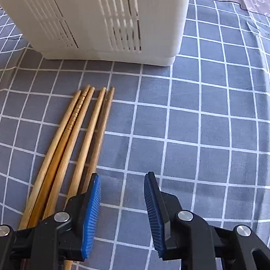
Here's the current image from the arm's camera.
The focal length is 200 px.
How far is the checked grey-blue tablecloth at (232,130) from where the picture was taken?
Somewhere near 145 mm.
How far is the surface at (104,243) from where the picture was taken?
Somewhere near 128 mm.
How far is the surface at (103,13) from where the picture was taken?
Somewhere near 109 mm.
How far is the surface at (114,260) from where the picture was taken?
Somewhere near 124 mm.
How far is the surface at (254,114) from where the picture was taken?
Somewhere near 147 mm.
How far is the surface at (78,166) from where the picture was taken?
Somewhere near 142 mm.
